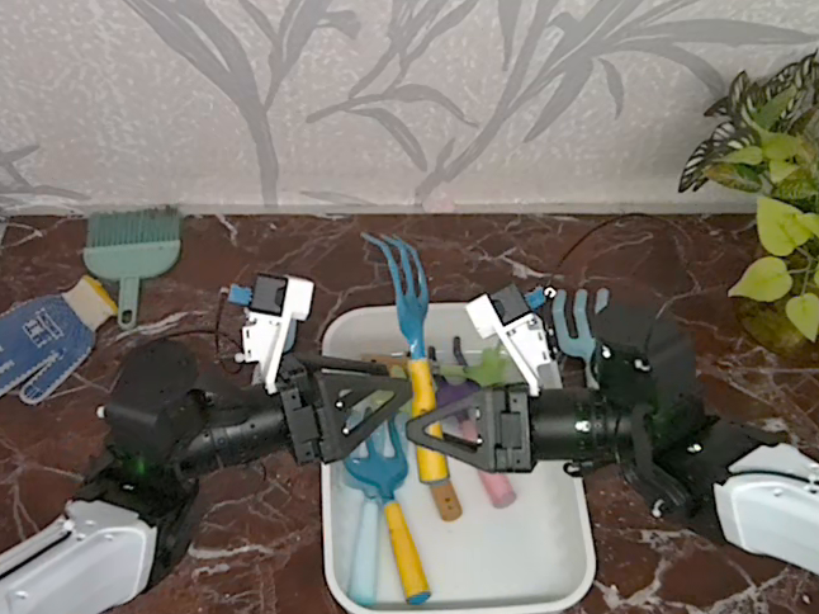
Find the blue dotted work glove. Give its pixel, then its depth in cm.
(46, 338), 109.9 cm
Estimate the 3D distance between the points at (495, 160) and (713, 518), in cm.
67.2
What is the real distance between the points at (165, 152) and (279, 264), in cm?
21.3
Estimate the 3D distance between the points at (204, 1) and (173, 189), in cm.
29.0
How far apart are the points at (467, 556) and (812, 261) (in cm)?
45.0
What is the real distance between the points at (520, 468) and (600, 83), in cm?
60.1
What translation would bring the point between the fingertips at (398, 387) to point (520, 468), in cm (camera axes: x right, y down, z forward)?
8.9, 5.3, -6.8
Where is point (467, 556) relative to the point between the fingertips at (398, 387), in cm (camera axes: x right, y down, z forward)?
7.1, 18.5, 16.6
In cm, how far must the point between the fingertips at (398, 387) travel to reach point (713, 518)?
25.9
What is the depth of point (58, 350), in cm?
108.3
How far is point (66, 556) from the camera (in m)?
0.566
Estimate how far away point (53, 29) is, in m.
1.060
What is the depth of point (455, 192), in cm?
125.5
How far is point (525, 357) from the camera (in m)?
0.739
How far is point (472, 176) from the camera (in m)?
1.231
